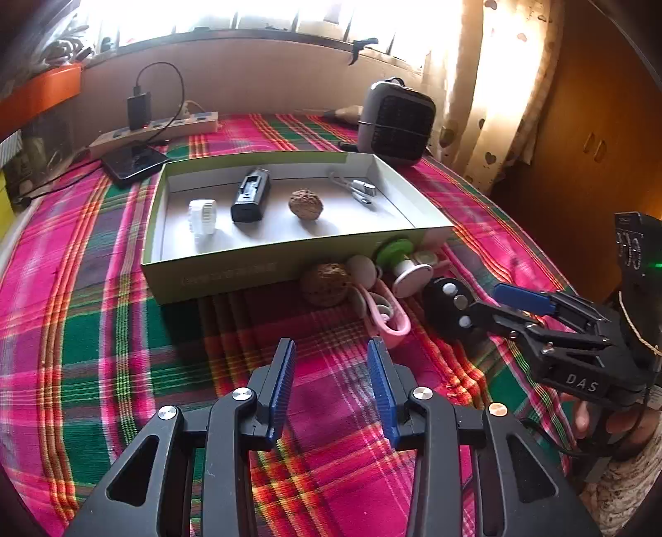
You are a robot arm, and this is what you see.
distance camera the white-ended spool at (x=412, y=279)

Looks like 6.7 inches.

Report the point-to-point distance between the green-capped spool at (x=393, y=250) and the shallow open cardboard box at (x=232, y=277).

Around 4.4 inches.

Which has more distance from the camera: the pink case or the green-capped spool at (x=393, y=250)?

The green-capped spool is farther.

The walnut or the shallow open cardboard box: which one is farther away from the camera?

The walnut is more distant.

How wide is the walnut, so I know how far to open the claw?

Around 1.2 inches across.

